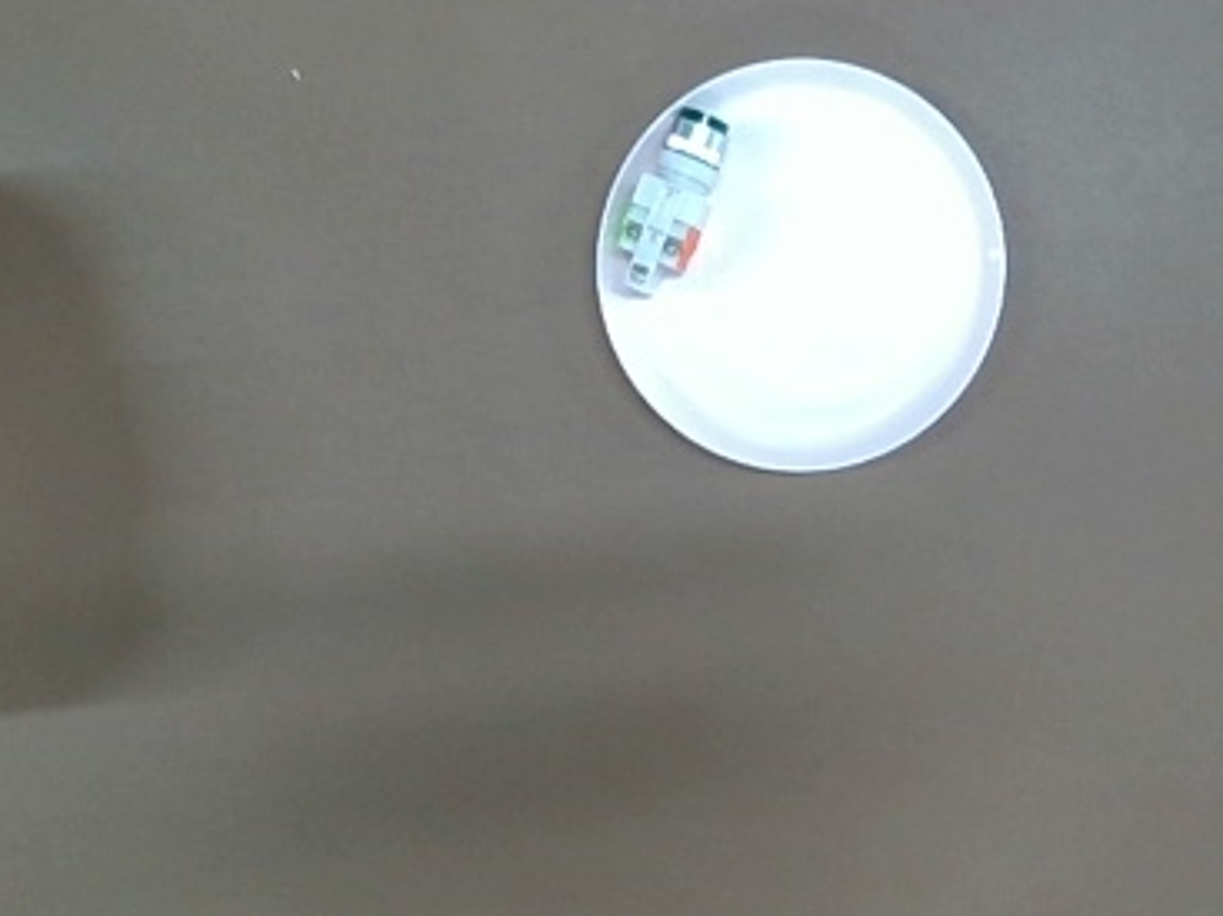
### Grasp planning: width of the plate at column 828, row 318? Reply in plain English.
The plate at column 828, row 318: about 18.4 cm.

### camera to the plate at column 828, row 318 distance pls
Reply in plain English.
Maybe 59.8 cm.

